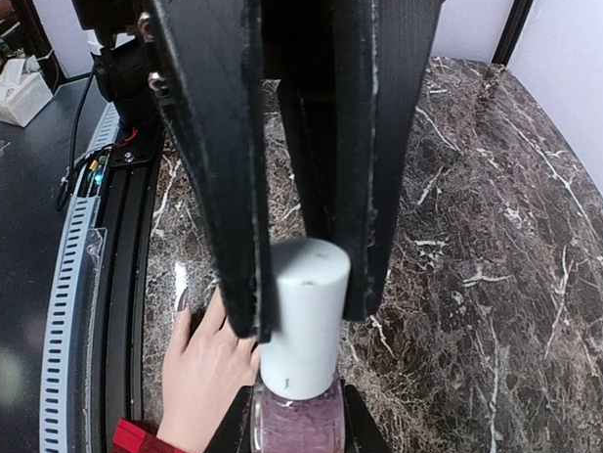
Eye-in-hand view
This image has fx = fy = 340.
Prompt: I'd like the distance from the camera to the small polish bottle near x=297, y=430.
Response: 6.2cm

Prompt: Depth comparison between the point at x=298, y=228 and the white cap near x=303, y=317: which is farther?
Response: the point at x=298, y=228

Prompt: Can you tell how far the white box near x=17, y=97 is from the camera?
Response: 42.8cm

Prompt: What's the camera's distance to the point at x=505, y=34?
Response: 60.0cm

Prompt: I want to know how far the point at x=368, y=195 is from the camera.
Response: 5.4cm

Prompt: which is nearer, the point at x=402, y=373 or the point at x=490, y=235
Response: the point at x=402, y=373

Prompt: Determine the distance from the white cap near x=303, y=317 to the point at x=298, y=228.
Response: 31.5cm

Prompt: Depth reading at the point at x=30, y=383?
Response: 25.2cm

